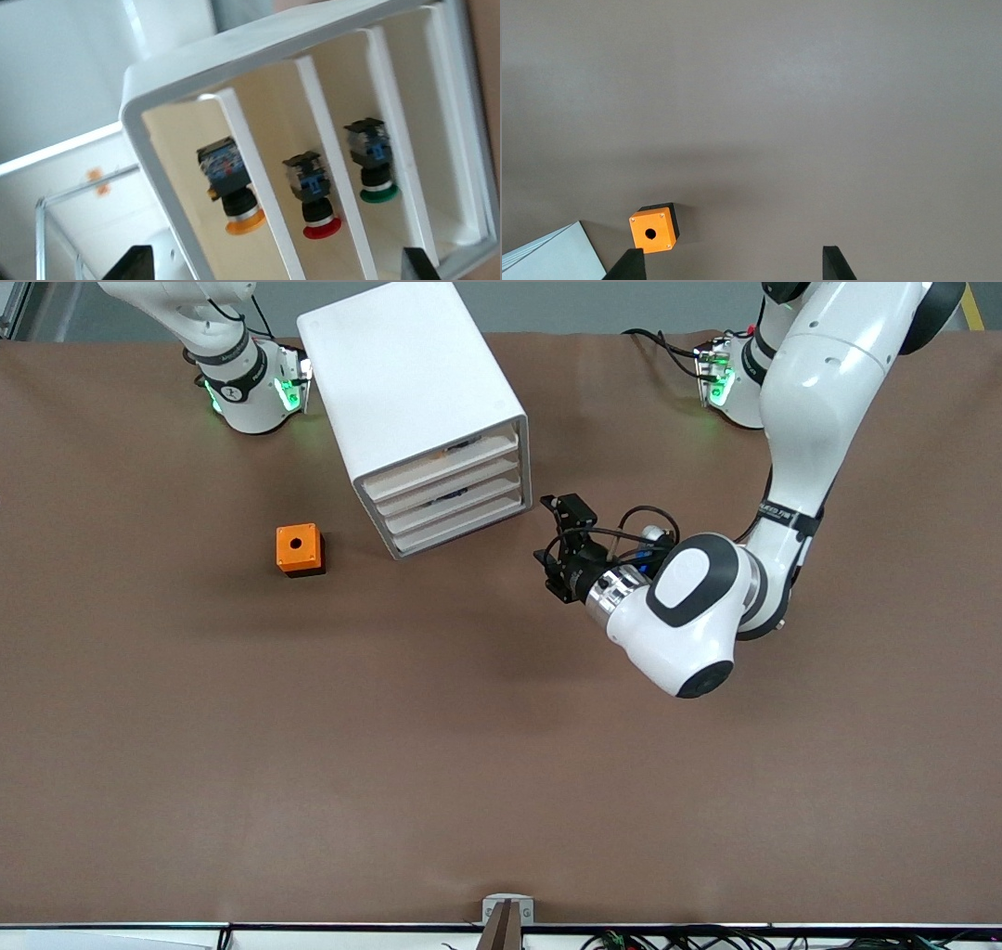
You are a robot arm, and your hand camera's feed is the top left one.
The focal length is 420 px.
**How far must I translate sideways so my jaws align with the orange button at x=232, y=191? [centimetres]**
4.9 cm to the left.

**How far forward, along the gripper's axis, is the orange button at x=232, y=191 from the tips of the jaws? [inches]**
Around 7.1 in.

